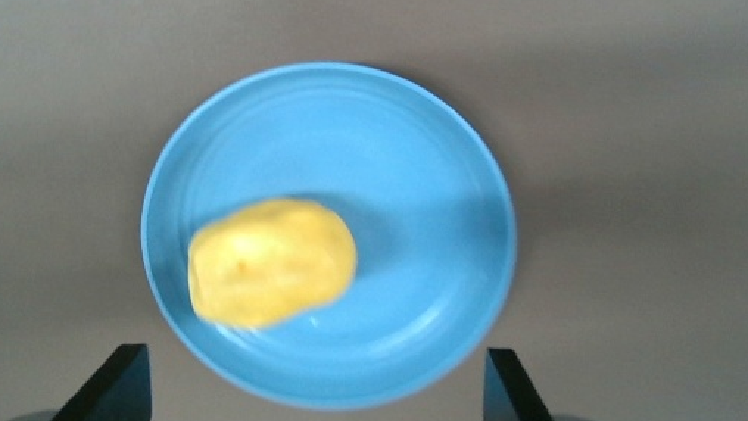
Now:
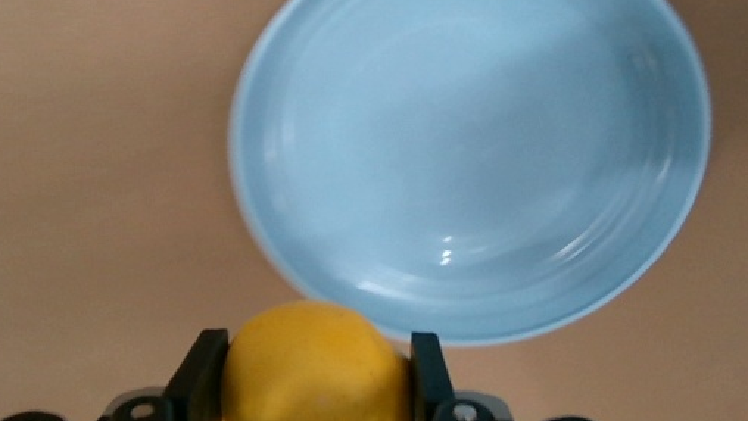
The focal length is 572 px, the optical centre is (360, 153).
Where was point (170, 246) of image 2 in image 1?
[58, 265]
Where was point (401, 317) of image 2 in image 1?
[248, 369]
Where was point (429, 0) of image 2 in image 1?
[333, 116]
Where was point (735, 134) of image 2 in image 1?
[539, 275]
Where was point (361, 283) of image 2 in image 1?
[227, 333]
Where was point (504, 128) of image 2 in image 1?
[369, 229]
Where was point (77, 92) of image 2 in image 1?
[23, 110]
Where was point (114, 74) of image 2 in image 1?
[61, 104]
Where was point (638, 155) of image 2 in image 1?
[465, 274]
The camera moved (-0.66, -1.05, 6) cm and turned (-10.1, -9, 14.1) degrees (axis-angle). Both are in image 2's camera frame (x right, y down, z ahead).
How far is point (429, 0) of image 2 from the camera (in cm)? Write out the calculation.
Match in image 1: (333, 116)
Lens distortion: small
Without the rotation = (333, 116) rotated by (10.1, 9, -14.1) degrees = (402, 10)
Shift in x = 402 − 429 = -27 px
Pixels from centre = 402 − 360 = 42 px
Depth = (focal length × move right − pixels from centre × move ahead) / shift = (572 × (-0.66) − 42 × 6) / (-27) = (-377.52 − 252) / (-27) = -629.52 / (-27) = 23.3 cm
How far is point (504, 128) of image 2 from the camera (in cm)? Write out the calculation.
Match in image 1: (369, 229)
Lens distortion: small
Without the rotation = (369, 229) rotated by (10.1, 9, -14.1) degrees = (465, 113)
Shift in x = 465 − 504 = -39 px
Pixels from centre = 465 − 360 = 105 px
Depth = (focal length × move right − pixels from centre × move ahead) / shift = (572 × (-0.66) − 105 × 6) / (-39) = (-377.52 − 630) / (-39) = -1007.52 / (-39) = 25.8 cm
